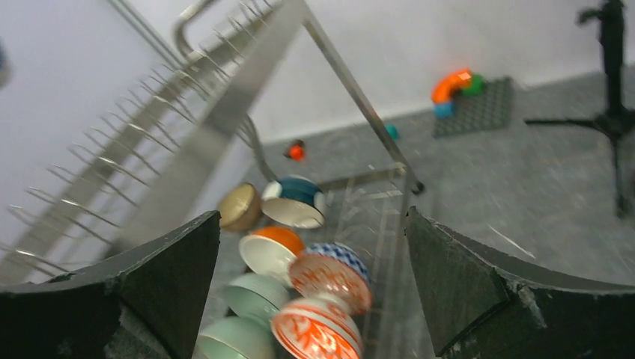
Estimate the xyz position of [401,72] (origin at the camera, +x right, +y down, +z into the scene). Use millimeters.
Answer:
(182, -230, 684)

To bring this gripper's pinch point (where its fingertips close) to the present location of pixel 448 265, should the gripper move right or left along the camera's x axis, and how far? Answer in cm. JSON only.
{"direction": "right", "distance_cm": 4.3}

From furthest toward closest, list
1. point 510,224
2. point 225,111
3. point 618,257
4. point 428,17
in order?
point 428,17, point 510,224, point 618,257, point 225,111

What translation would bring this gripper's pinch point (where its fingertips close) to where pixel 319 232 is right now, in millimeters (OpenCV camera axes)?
(8, 86, 483)

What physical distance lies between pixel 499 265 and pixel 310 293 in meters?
0.39

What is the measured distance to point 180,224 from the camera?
19.7cm

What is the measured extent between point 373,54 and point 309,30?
33.2 centimetres

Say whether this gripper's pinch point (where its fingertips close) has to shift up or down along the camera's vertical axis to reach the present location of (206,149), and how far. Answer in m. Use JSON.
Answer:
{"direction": "up", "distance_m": 0.038}

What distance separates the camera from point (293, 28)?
13.28 inches

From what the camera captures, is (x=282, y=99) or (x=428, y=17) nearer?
(x=428, y=17)

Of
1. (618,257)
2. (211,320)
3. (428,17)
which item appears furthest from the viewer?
(211,320)

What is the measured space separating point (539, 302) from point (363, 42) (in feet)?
2.23

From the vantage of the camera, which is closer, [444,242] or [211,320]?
[444,242]

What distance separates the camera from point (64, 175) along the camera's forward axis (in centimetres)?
72.0

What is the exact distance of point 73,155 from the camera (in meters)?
0.73

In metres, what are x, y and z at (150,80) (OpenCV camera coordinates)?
(-0.450, -0.274, 0.878)

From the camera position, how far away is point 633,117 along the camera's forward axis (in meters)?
0.39

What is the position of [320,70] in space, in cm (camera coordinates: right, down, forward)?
(1.0, -26.0, 76.3)

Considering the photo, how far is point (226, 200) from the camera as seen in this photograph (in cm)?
81.1

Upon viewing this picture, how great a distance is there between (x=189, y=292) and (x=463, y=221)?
17.57 inches

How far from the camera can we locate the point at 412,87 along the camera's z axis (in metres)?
0.70

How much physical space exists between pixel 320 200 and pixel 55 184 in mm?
602

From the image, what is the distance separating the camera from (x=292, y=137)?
38.19 inches

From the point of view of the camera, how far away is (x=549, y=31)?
519mm

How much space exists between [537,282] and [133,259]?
99 millimetres

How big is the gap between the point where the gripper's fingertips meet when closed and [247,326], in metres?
0.34

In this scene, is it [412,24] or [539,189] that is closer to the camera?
[539,189]
